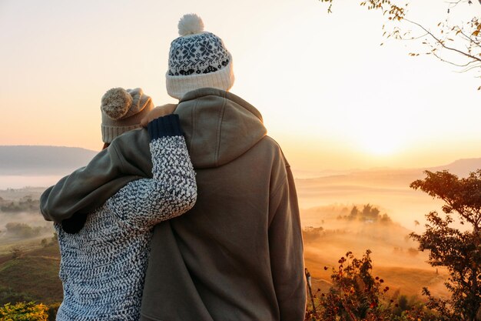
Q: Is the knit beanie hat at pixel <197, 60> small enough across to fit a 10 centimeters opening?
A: no
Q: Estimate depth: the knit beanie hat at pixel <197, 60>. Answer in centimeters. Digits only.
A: 194.7
